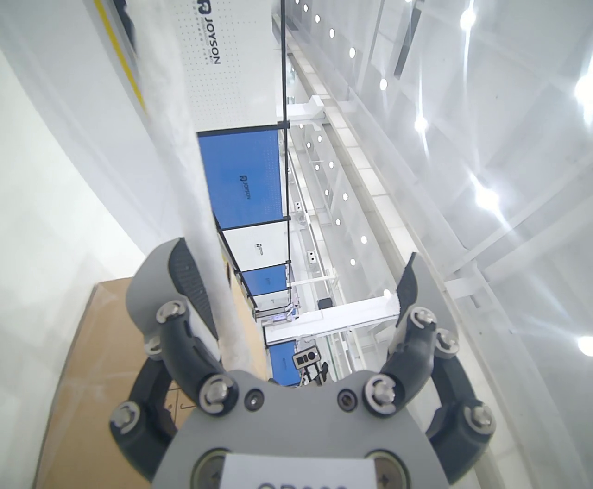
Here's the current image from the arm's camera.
Tell me: the surface at (309,303) or the surface at (527,157), which is nearer the camera?
The surface at (527,157)
Check if the surface at (384,180) is closer to camera than the surface at (171,202).
No
Ranking the surface at (224,214) and the surface at (107,390) by distance from the camera, which comes out farther?
The surface at (224,214)
Range to the surface at (127,363)?
0.2 meters
The surface at (384,180) from the surface at (224,214), distance?
7.4 meters
